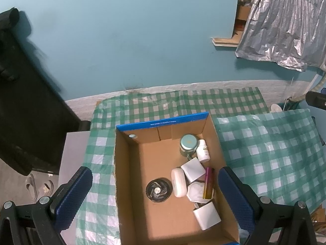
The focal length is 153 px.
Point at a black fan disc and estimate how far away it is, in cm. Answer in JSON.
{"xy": [159, 190], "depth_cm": 34.1}
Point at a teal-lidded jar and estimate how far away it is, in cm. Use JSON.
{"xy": [189, 145], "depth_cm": 35.6}
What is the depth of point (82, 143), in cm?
46.5
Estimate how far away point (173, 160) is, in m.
0.405
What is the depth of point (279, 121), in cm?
41.0
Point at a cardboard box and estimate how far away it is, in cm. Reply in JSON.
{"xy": [130, 204], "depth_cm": 33.3}
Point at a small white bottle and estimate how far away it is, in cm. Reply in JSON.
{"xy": [202, 151], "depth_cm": 37.4}
